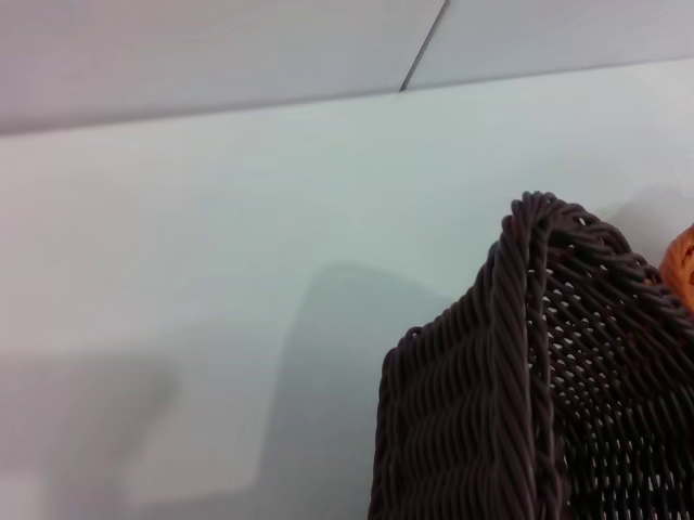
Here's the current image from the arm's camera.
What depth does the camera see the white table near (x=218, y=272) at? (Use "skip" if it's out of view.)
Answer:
about 0.385m
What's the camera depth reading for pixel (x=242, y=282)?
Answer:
about 0.386m
